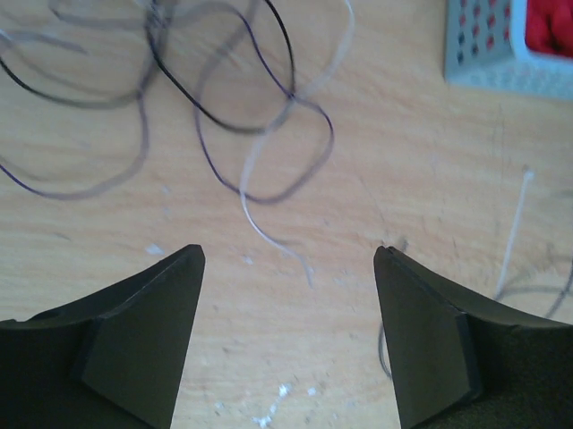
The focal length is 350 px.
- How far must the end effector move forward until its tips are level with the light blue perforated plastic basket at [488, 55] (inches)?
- 6.6 in.
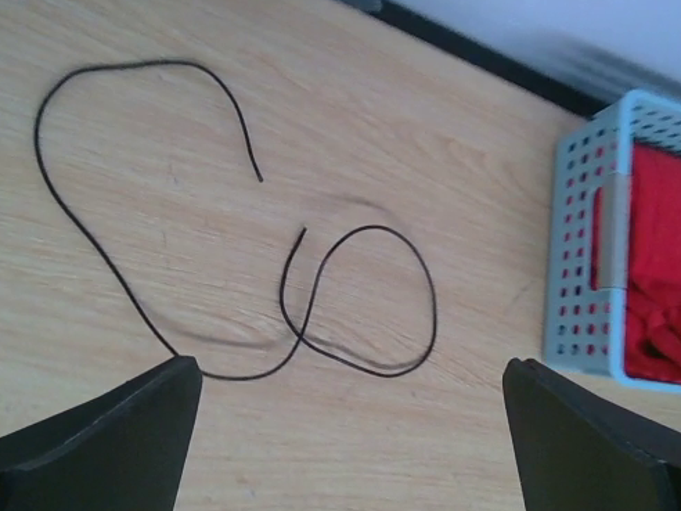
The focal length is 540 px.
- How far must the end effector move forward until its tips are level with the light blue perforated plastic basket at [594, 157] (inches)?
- 10.2 in.
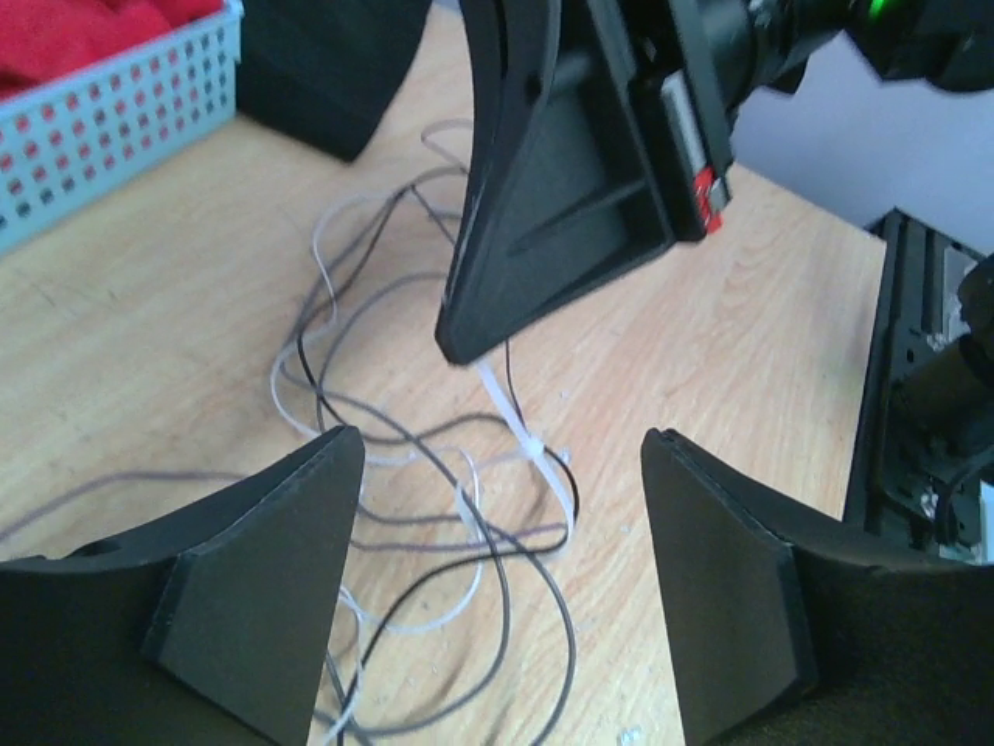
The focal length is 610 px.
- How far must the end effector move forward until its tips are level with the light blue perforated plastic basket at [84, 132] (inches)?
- 9.6 in.
